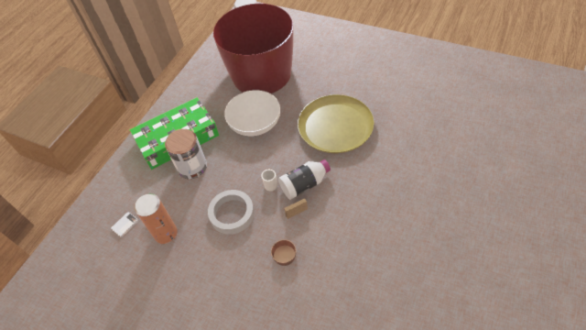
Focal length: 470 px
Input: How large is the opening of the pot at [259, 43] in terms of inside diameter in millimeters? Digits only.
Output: 206
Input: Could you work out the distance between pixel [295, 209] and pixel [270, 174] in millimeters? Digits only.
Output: 113
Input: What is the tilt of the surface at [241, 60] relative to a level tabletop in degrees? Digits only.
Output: 86
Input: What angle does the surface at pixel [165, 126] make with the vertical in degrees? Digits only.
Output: 90
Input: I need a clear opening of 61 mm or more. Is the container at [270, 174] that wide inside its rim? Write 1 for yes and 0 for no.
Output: 0
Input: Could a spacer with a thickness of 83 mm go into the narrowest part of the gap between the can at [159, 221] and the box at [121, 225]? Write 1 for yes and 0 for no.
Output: 0
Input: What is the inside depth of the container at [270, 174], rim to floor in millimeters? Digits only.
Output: 40
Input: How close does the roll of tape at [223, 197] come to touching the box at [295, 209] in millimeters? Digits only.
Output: 72
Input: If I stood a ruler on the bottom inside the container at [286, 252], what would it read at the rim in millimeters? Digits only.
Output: 20
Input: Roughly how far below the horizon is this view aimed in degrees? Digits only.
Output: 54
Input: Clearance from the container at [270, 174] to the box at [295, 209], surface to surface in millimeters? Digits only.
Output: 75
